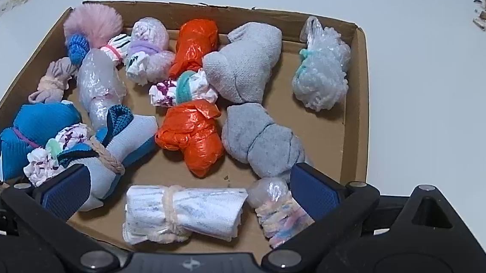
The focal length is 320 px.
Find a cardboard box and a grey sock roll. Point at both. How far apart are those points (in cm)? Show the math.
Cardboard box: at (333, 136), depth ≈ 21.6 cm
Grey sock roll: at (250, 136), depth ≈ 20.1 cm
Offset across the image ≈ 6.5 cm
Depth offset = 21.6 − 20.1 = 1.5 cm
Straight-line distance = √(offset across the image² + depth offset²) = √(6.5² + 1.5²) = 6.7 cm
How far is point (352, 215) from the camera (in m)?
0.074
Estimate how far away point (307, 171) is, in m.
0.112
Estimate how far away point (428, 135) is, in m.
0.202
